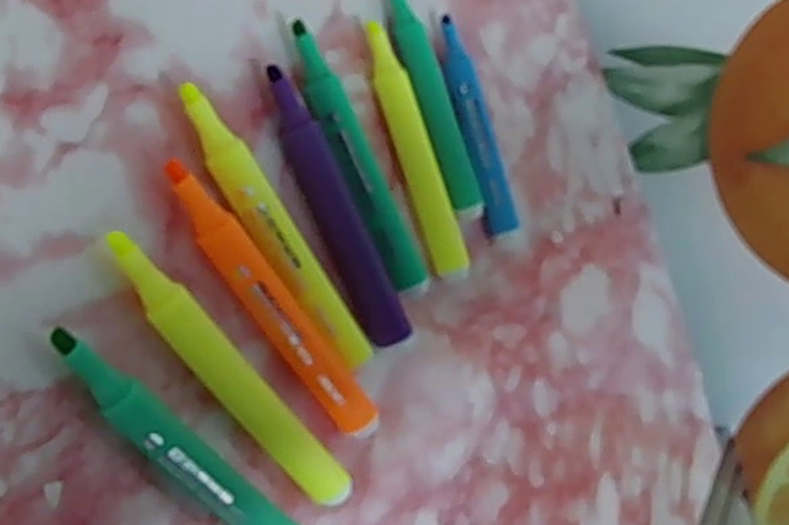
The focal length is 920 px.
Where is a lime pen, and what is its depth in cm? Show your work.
Pixel: (233, 168)
Opposite edges: (181, 85), (358, 366)
Apparent span = √((358 − 181)² + (366 − 85)²) = 332 px
True span ≈ 11.8 cm
Depth = focal length × true span ÷ apparent span = 920 × 11.8 ÷ 332 = 32.7 cm
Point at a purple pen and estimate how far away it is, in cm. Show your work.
Pixel: (360, 263)
Opposite edges: (270, 65), (393, 343)
Apparent span = √((393 − 270)² + (343 − 65)²) = 304 px
True span ≈ 11.7 cm
Depth = focal length × true span ÷ apparent span = 920 × 11.7 ÷ 304 = 35.4 cm
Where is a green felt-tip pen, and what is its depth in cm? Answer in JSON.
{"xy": [124, 402], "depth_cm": 23.9}
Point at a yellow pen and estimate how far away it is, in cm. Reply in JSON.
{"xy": [179, 321], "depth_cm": 26.6}
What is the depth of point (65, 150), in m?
0.257
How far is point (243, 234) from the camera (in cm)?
29.3
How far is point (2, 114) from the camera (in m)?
0.239
